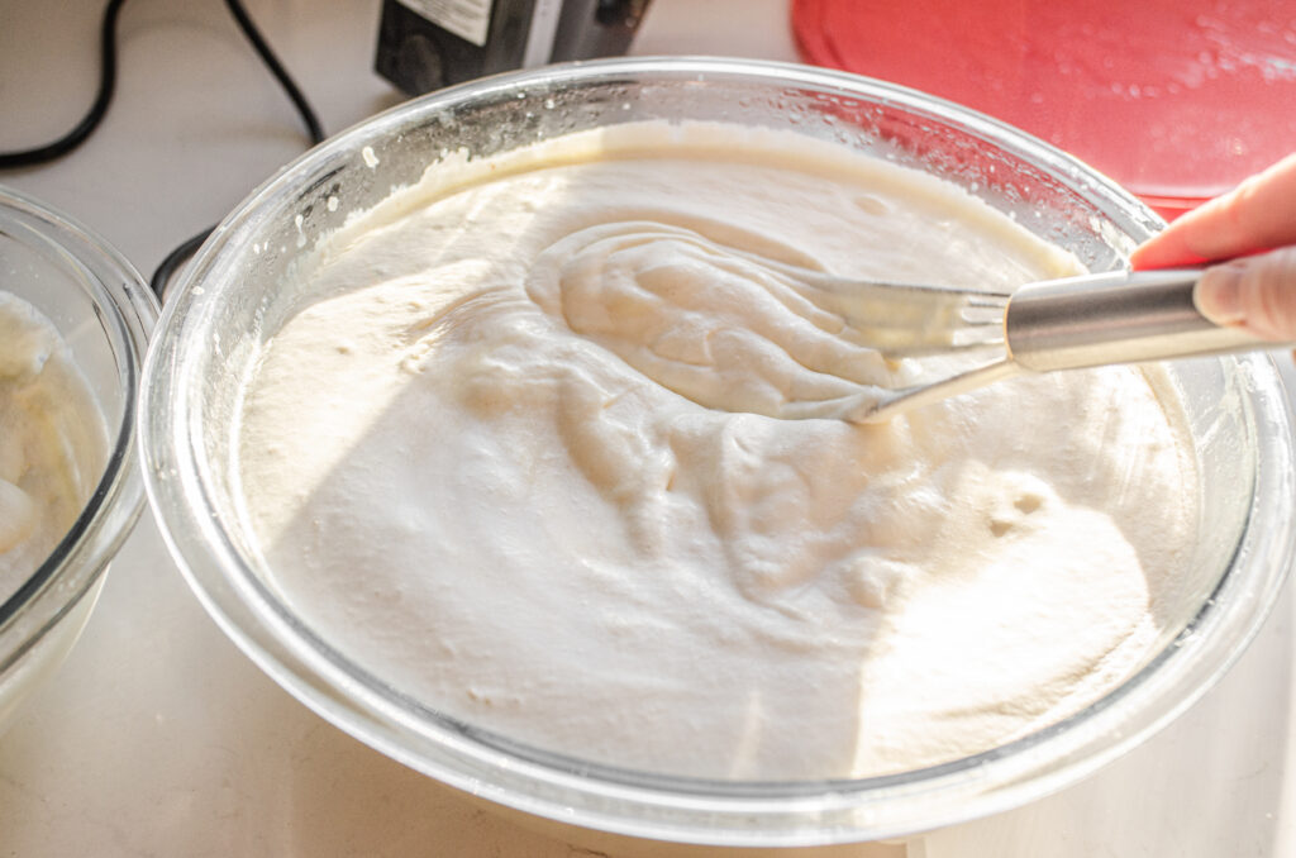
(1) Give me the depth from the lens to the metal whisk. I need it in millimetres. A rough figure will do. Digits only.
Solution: 365
